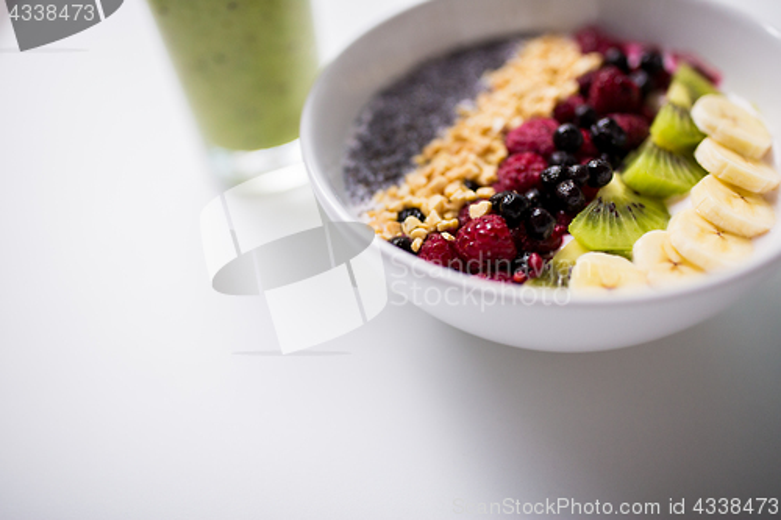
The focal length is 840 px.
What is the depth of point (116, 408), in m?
0.336
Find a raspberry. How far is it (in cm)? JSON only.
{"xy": [485, 242], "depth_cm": 31.1}
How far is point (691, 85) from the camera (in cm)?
37.5
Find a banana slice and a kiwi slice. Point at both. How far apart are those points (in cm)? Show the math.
Banana slice: pixel (706, 242), depth ≈ 30.2 cm
Kiwi slice: pixel (617, 219), depth ≈ 31.9 cm
Gap in the image plane ≈ 2.9 cm
Depth gap = 31.9 - 30.2 = 1.7 cm
Distance = √(gap in the image plane² + depth gap²) = √(2.9² + 1.7²) = 3.4 cm
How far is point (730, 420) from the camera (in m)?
0.304
